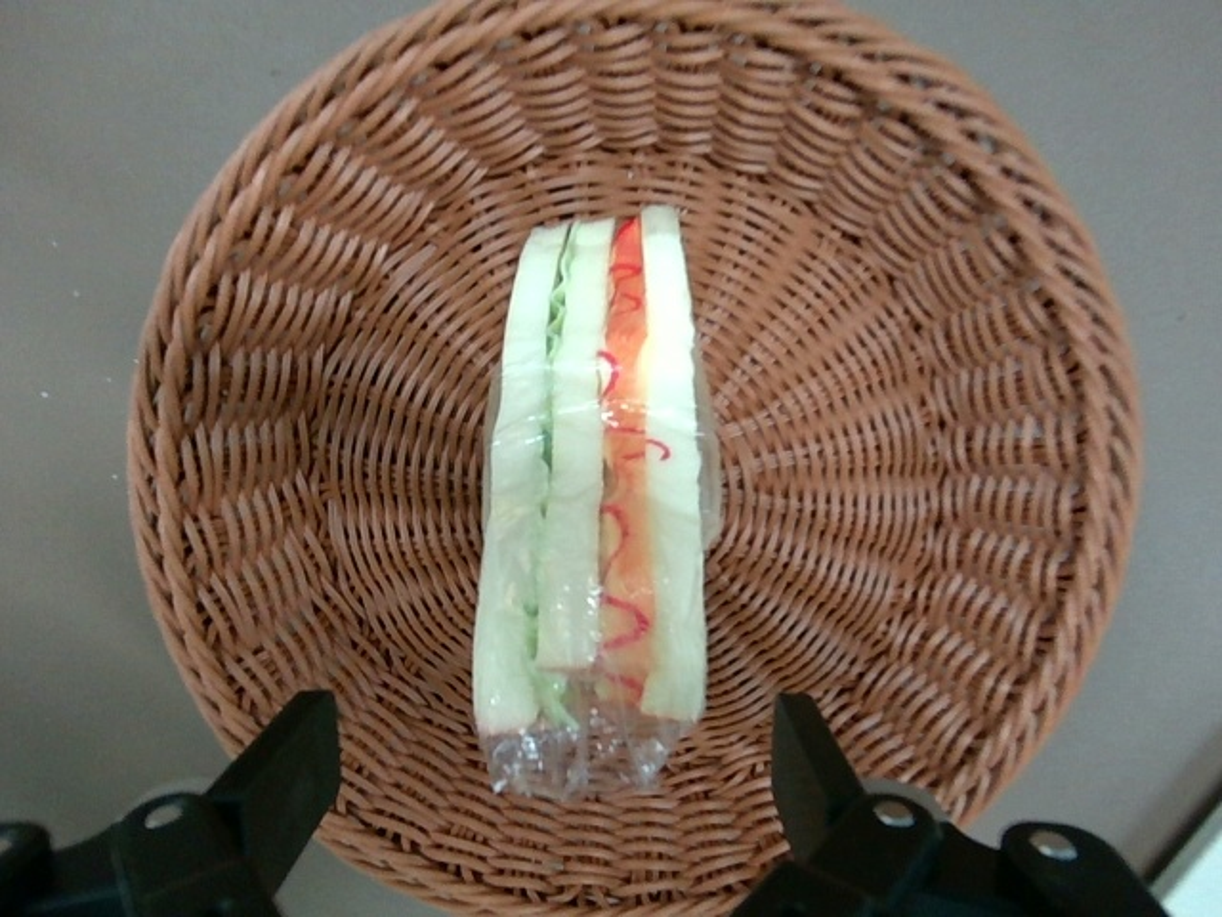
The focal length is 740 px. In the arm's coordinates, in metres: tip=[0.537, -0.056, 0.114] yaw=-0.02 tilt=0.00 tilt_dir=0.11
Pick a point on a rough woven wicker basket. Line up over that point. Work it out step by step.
Rough woven wicker basket: pixel (917, 480)
Spot straight below the gripper: (561, 705)
Offset right in the image: about 0.116 m
Offset up in the image: about 0.031 m
Image right, in the arm's axes = (cos(yaw), sin(yaw)) = (cos(-0.02), sin(-0.02)) = (1.000, -0.020)
Image up, in the arm's axes = (-sin(yaw), cos(yaw)) = (0.020, 1.000)
Move = offset right * image right + offset up * image up = 0.116 * (1.000, -0.020) + 0.031 * (0.020, 1.000) = (0.117, 0.029) m
Goal = tip + move = (0.537, -0.056) + (0.117, 0.029) = (0.654, -0.027) m
Distance to move = sqrt(0.117^2 + 0.029^2) = 0.121 m
Already lined up (within 0.02 m)? 0.121 >= 0.02, so no
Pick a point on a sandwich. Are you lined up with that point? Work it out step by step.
Sandwich: pixel (596, 509)
Spot straight below the gripper: (561, 705)
Offset right in the image: about 0.008 m
Offset up in the image: about 0.043 m
Image right, in the arm's axes = (cos(yaw), sin(yaw)) = (cos(-0.02), sin(-0.02)) = (1.000, -0.020)
Image up, in the arm's axes = (-sin(yaw), cos(yaw)) = (0.020, 1.000)
Move = offset right * image right + offset up * image up = 0.008 * (1.000, -0.020) + 0.043 * (0.020, 1.000) = (0.009, 0.043) m
Goal = tip + move = (0.537, -0.056) + (0.009, 0.043) = (0.546, -0.013) m
Distance to move = sqrt(0.009^2 + 0.043^2) = 0.044 m
Lined up (within 0.02 m)? 0.044 >= 0.02, so no
